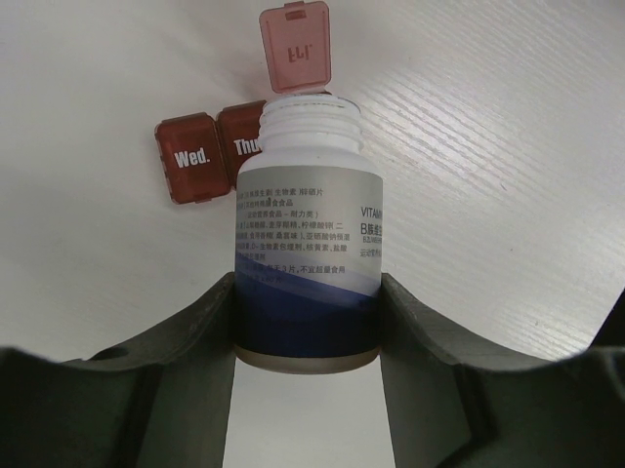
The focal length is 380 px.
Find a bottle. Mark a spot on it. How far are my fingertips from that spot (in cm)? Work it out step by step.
Where the fingertips would meet: pixel (311, 282), depth ≈ 14.9 cm
Bottle: pixel (309, 194), depth ≈ 11.1 cm
Ahead = object depth - fingertip depth = 11.1 - 14.9 = -3.8 cm
Right of the fingertips ≈ 0.0 cm
Down from the fingertips ≈ -3.0 cm
Total distance = √(ahead² + right² + down²) = √((-3.8)² + 0.0² + (-3.0)²) = 4.8 cm
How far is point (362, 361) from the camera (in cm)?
11.7
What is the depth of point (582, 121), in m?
0.214
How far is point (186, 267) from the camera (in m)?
0.205
